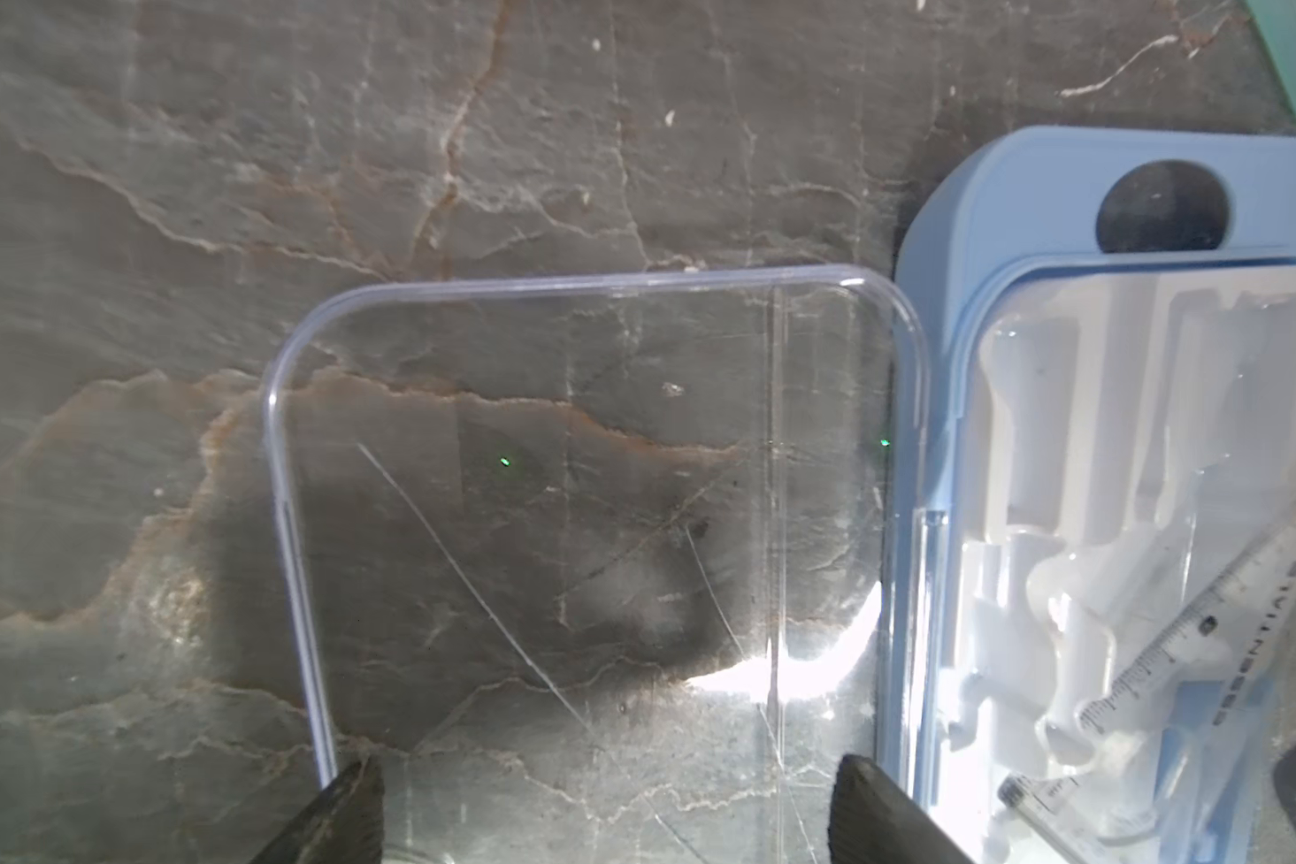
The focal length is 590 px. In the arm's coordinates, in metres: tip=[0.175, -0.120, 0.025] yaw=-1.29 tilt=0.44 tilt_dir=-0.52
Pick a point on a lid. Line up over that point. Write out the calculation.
Lid: at (594, 478)
Going straight down, the gripper lands at: (580, 747)
Offset right in the image ≈ 0.003 m
Offset up in the image ≈ 0.048 m
Image right, in the arm's axes = (cos(yaw), sin(yaw)) = (cos(-1.29), sin(-1.29)) = (0.277, -0.961)
Image up, in the arm's axes = (-sin(yaw), cos(yaw)) = (0.961, 0.277)
Move = offset right * image right + offset up * image up = 0.003 * (0.277, -0.961) + 0.048 * (0.961, 0.277) = (0.047, 0.010) m
Target = tip + move = (0.175, -0.120) + (0.047, 0.010) = (0.222, -0.110) m
Distance to move = sqrt(0.047^2 + 0.010^2) = 0.048 m
Lined up before the move (within 0.02 m)? 0.048 >= 0.02, so no
